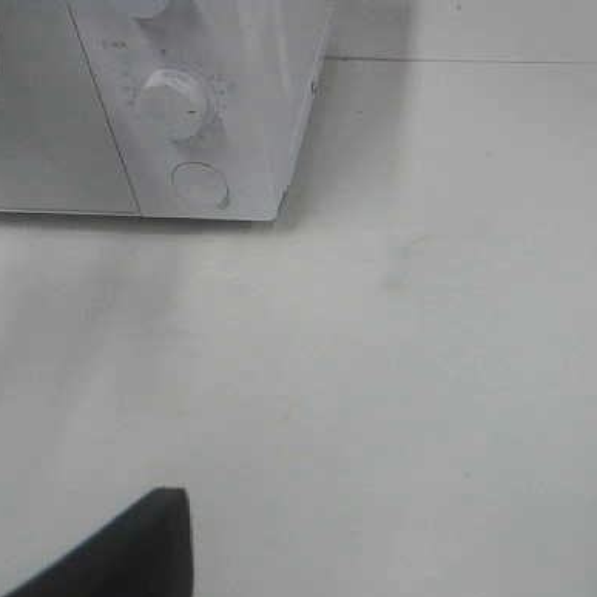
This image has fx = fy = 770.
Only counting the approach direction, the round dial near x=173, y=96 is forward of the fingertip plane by 36.1 cm.
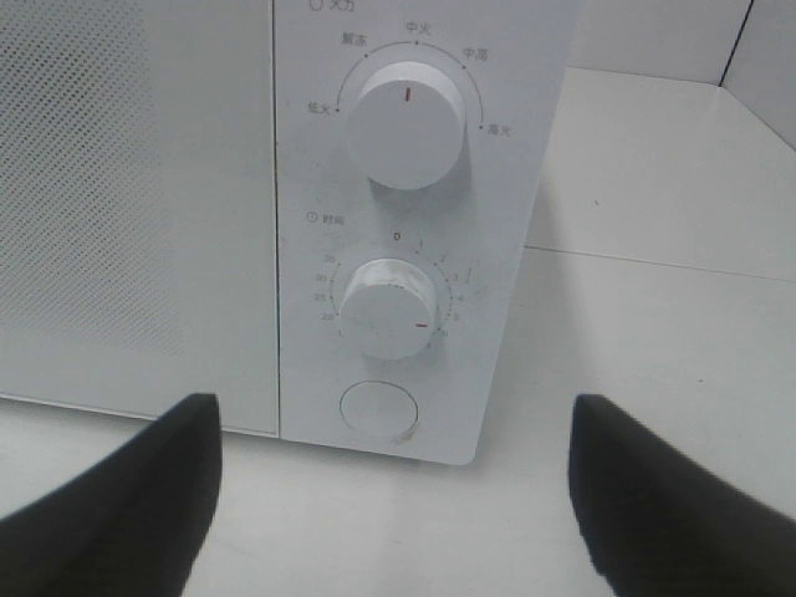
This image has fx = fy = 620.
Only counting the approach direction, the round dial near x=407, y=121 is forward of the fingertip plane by 9.6 cm.
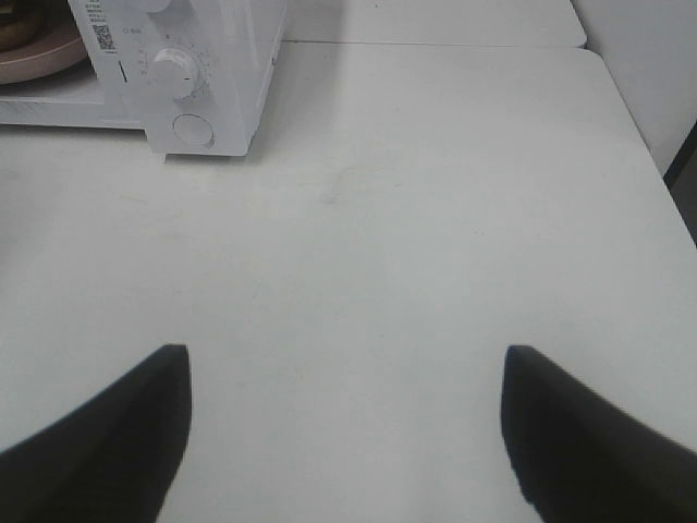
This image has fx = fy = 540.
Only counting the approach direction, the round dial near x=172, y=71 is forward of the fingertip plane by 36.0 cm.
